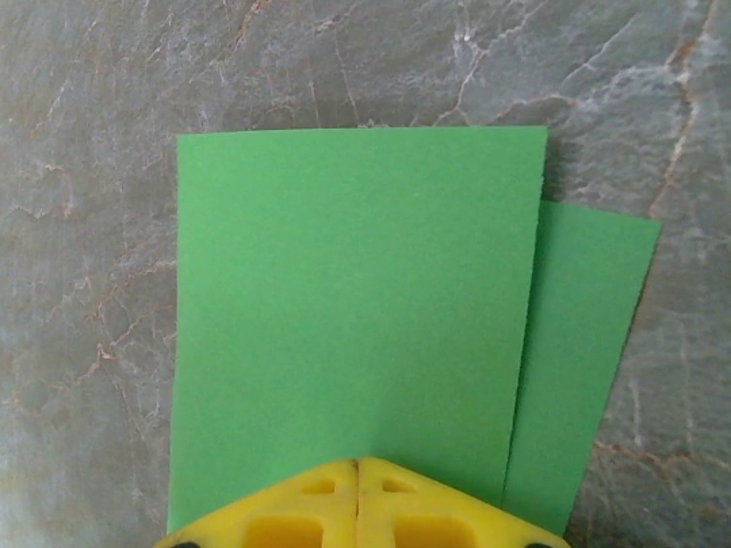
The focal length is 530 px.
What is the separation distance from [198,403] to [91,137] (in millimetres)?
126

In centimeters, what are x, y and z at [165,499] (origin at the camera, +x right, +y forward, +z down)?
(-5.9, 15.4, 6.7)

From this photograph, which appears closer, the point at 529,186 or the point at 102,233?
the point at 529,186

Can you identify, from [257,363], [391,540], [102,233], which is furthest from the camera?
[102,233]

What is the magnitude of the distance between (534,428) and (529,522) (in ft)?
0.046

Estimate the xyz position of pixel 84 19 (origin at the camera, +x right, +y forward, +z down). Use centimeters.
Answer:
(-11.2, 21.0, -10.1)

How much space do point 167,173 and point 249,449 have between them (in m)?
0.086

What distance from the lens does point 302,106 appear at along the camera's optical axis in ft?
0.375

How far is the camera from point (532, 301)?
0.248 ft

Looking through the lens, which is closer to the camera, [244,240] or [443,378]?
[443,378]

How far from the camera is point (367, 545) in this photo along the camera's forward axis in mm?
63

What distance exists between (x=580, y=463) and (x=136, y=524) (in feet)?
0.500

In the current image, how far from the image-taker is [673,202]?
65mm

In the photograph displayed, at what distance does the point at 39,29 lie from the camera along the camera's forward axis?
252 mm

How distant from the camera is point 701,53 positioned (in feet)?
0.207

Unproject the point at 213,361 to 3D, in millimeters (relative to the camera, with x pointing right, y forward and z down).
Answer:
(-37, 129, 22)

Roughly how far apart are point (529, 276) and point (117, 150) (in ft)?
0.528

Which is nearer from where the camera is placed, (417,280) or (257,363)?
(417,280)

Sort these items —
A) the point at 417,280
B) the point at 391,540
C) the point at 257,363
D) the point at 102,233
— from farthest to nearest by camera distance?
the point at 102,233, the point at 257,363, the point at 417,280, the point at 391,540

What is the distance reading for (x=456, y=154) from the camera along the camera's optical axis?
0.082 m

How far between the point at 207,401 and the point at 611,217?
102 mm

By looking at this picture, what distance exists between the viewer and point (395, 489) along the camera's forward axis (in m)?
0.081

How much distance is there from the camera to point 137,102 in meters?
0.173
